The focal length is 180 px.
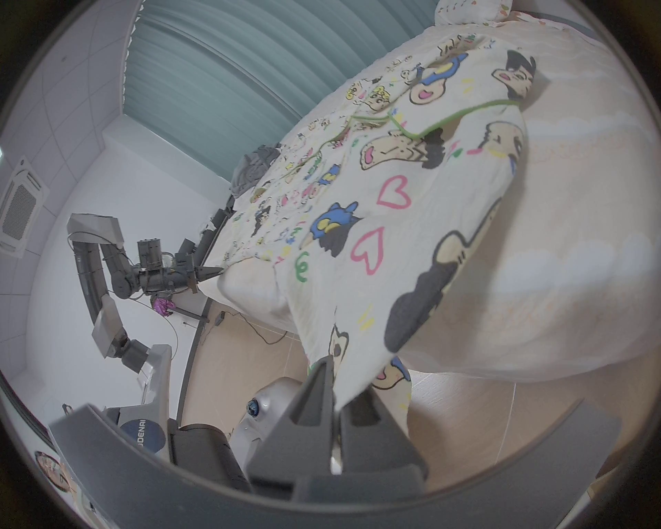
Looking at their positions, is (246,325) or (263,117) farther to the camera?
(263,117)

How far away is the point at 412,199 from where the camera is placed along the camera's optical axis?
0.354 ft

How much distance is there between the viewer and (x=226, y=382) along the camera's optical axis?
3.502ft

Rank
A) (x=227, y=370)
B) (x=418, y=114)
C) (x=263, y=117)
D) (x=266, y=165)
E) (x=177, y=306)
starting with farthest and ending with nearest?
(x=177, y=306) → (x=263, y=117) → (x=227, y=370) → (x=266, y=165) → (x=418, y=114)

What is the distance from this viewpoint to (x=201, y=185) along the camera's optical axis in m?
2.145

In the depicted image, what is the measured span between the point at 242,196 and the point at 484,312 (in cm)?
94.0

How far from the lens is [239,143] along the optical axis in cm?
176.9

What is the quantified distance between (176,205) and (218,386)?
8.393 ft

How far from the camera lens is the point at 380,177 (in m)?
0.129

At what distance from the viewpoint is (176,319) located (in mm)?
2002

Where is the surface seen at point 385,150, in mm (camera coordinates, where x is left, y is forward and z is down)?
(-44, 123, -90)

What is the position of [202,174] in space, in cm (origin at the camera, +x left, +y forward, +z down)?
(191.1, 214.8, -135.5)

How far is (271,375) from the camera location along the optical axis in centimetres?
76.8

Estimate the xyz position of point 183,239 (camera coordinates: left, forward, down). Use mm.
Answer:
(2195, 2186, -372)

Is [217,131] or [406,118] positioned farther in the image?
[217,131]

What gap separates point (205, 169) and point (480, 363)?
128.27 inches

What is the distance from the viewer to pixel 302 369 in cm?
66.0

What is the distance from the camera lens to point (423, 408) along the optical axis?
1.071 ft

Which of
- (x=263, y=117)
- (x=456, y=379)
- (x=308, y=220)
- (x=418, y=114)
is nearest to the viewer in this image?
(x=418, y=114)

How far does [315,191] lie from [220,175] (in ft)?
9.957

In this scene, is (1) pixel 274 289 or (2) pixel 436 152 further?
(1) pixel 274 289

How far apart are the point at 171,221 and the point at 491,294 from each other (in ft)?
10.531

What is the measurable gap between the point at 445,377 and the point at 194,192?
311.8 centimetres
